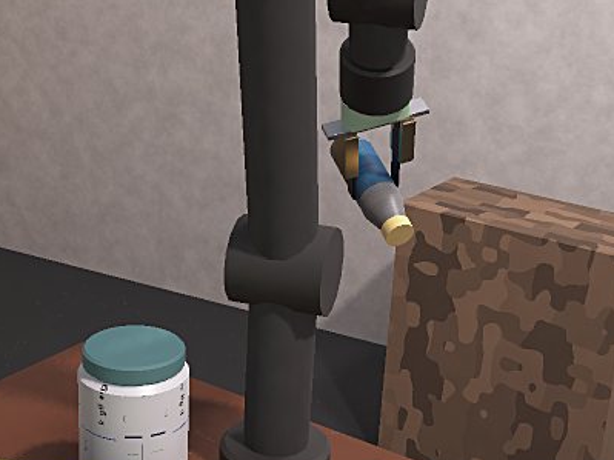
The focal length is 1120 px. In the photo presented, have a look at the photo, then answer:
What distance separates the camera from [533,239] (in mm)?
2365

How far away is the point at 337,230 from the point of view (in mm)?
839

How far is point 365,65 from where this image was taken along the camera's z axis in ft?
3.262

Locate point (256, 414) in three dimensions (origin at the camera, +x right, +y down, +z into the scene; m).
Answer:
(-0.040, 0.144, 0.870)

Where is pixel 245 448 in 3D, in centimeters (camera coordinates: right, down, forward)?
(-4.9, 17.4, 88.6)

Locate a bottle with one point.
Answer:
(379, 194)

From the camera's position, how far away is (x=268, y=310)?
0.837 metres

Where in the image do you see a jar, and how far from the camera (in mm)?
(134, 406), 780 mm

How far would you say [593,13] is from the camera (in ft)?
9.277

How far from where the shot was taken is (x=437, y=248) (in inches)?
98.42

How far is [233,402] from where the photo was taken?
1.030 metres

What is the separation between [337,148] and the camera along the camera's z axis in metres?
1.093
